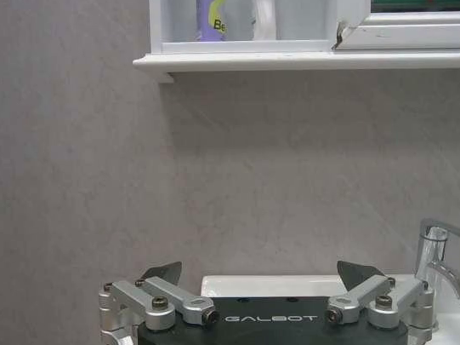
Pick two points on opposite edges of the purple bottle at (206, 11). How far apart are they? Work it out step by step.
Actual size ~ 3.9 cm
Opposite edges: (197, 12), (223, 11)
Size in the image = sqrt((223 - 197)**2 + (12 - 11)**2) = 26 px
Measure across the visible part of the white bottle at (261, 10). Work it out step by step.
Actual size ~ 3.5 cm
Opposite edges: (253, 11), (275, 10)
Size in the image = sqrt((275 - 253)**2 + (11 - 10)**2) = 22 px
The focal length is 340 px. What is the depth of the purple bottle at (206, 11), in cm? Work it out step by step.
Distance = focal length * actual size / size in the image = 340 * 3.9 / 26 = 51.0 cm
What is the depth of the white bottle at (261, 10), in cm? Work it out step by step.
Distance = focal length * actual size / size in the image = 340 * 3.5 / 22 = 54.1 cm
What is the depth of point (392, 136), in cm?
61.1
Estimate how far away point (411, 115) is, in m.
0.605
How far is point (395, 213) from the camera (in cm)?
63.2
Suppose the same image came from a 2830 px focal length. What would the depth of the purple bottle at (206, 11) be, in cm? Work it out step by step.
Distance = focal length * actual size / size in the image = 2830 * 3.9 / 26 = 424.5 cm
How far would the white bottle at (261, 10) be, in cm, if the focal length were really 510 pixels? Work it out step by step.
Distance = focal length * actual size / size in the image = 510 * 3.5 / 22 = 81.1 cm
